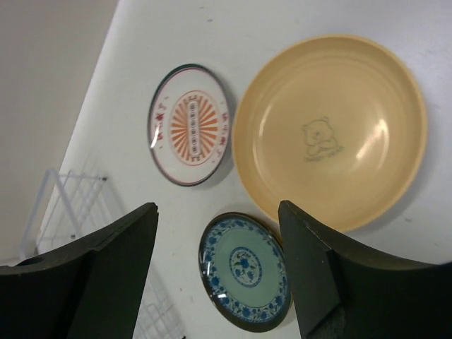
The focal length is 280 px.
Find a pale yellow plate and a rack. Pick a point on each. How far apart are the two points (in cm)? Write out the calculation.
Pale yellow plate: at (330, 131), depth ≈ 29.4 cm
Rack: at (83, 205), depth ≈ 68.1 cm
Gap in the image plane ≈ 47.8 cm
Depth gap = 68.1 - 29.4 = 38.7 cm
Straight-line distance = √(gap in the image plane² + depth gap²) = √(47.8² + 38.7²) = 61.5 cm
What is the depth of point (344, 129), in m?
0.285
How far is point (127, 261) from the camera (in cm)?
10.3
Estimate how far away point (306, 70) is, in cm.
30.2
